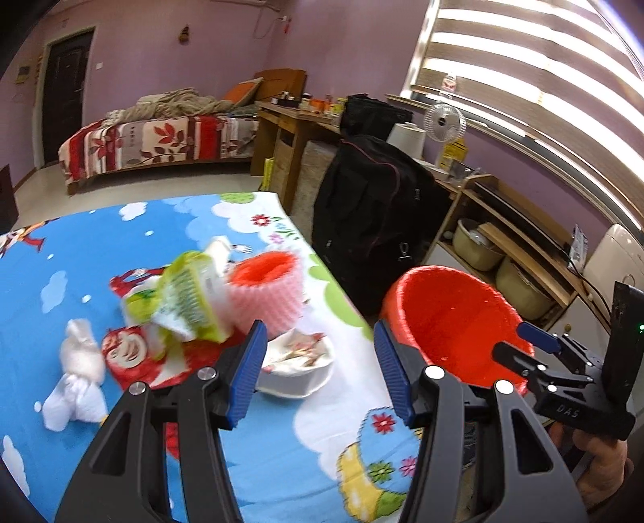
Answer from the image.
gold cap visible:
False
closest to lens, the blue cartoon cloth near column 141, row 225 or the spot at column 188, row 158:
The blue cartoon cloth near column 141, row 225
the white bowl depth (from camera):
7.9 in
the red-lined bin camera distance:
16.4 in
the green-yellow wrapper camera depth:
7.4 in
